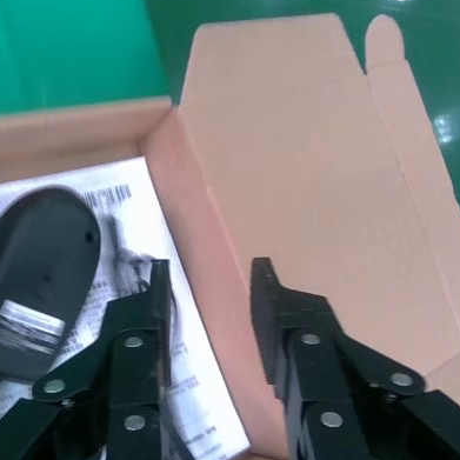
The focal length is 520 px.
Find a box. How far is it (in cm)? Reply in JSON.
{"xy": [298, 165], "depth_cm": 34.9}
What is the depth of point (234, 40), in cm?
34.5
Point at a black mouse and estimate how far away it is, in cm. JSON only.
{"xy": [38, 261], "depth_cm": 26.4}
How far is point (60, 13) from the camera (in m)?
0.35
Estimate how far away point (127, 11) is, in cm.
38.4
